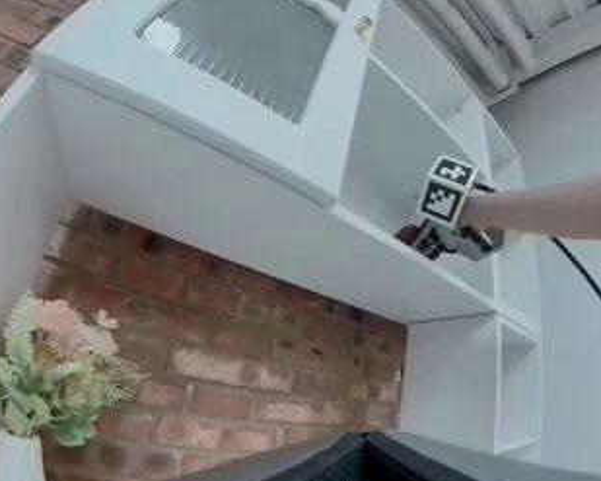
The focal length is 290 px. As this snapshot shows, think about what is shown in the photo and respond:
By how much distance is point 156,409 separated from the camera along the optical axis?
0.41 m

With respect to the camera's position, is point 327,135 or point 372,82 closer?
point 327,135

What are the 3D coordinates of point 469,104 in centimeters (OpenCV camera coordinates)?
(47.3, -41.8, 74.9)

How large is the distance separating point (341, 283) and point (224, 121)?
12.72 inches

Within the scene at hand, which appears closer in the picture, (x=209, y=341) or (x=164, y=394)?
(x=164, y=394)

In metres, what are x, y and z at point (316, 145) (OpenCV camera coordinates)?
(0.014, -0.097, 0.296)

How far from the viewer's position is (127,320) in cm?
43.9

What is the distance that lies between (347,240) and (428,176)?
0.16 m

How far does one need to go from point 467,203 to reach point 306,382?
45.3 cm

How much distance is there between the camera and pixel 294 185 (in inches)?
11.21

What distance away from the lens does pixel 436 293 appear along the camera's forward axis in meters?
0.44

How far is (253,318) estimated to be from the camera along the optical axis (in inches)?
21.54

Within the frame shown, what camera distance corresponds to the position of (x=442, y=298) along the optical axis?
18.02 inches

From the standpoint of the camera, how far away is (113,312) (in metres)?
0.43

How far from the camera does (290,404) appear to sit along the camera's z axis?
52.4cm

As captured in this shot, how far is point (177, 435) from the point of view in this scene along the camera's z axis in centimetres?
41.3

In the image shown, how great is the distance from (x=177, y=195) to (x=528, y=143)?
1.59 m

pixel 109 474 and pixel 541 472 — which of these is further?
pixel 109 474

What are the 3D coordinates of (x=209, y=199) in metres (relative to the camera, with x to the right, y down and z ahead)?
(-0.104, -0.047, 0.338)

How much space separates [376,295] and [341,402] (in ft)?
0.89

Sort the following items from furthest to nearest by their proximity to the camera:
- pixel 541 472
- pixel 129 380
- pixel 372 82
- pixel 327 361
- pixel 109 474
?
pixel 327 361 → pixel 372 82 → pixel 109 474 → pixel 129 380 → pixel 541 472

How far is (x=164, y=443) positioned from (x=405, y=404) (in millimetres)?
482

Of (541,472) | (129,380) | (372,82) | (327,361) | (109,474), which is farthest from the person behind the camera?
(327,361)
